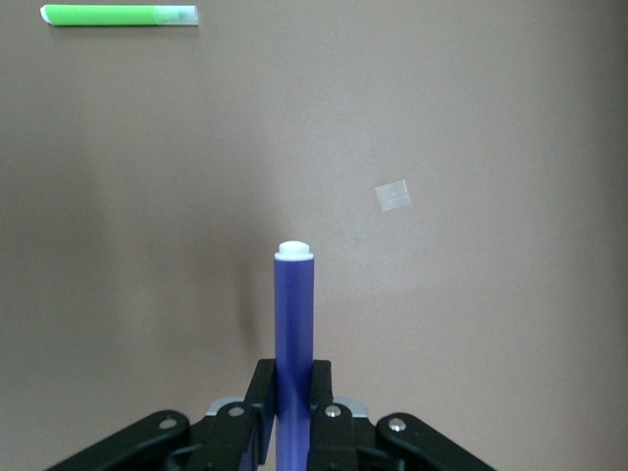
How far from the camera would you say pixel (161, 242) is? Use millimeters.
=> 352 millimeters.
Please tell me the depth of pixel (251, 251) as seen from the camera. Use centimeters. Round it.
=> 36 centimeters.
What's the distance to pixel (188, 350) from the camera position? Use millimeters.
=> 360 millimeters.
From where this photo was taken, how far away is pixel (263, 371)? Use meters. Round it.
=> 0.15 meters.
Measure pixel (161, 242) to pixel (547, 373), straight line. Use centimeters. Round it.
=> 40 centimeters.
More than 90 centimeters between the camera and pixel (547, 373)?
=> No.
